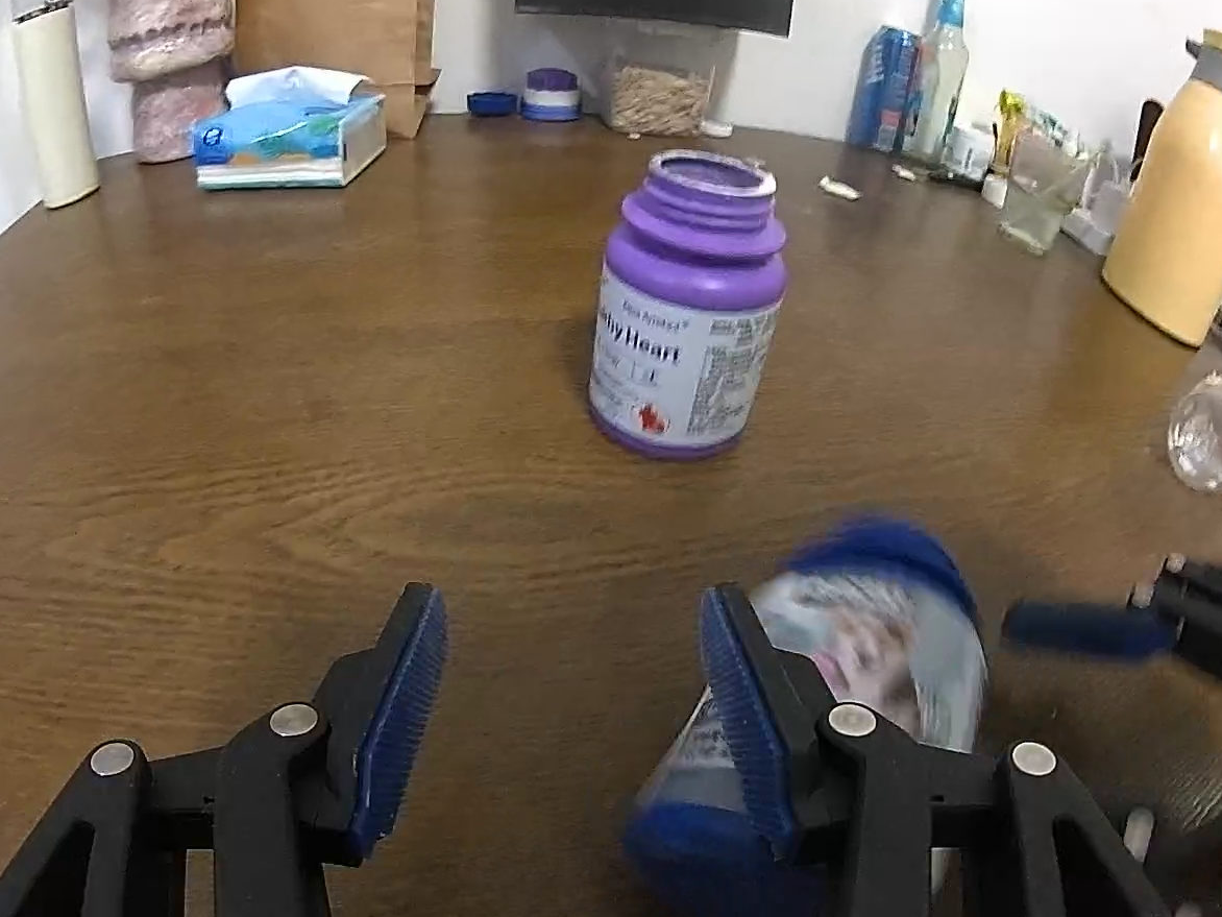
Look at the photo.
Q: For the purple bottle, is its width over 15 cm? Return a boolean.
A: False
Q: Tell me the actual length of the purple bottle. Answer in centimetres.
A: Roughly 10.9 cm.
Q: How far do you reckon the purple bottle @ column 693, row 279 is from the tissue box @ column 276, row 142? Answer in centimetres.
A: Roughly 36.7 cm.
